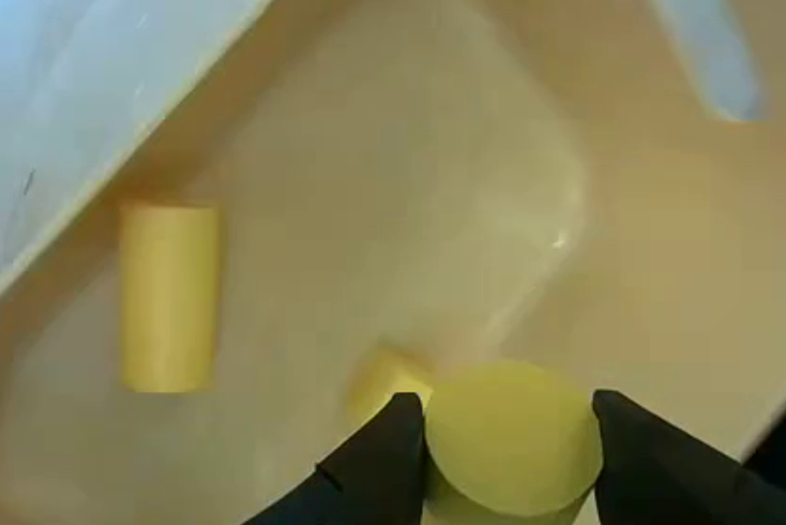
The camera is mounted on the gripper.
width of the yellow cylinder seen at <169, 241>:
2.9 cm
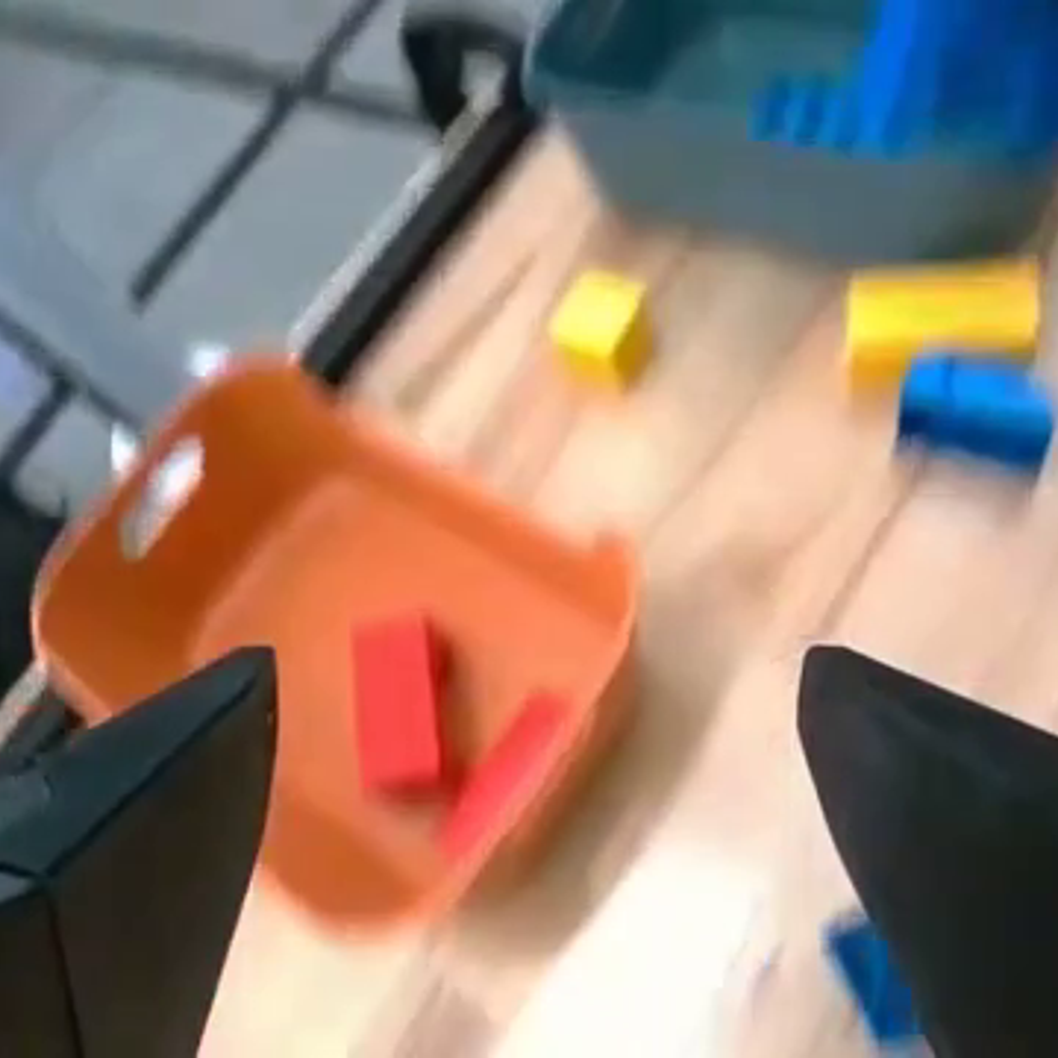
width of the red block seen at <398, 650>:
3.3 cm
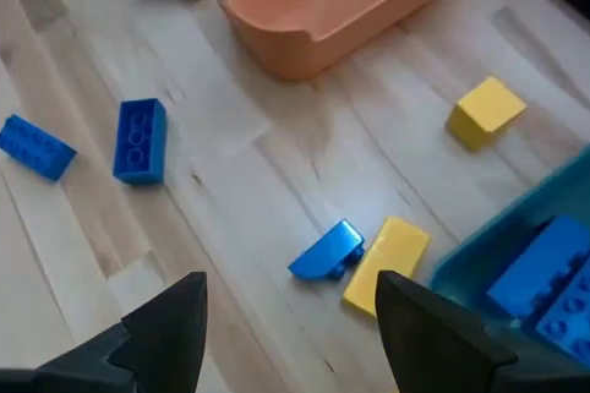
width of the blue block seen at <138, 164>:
3.7 cm
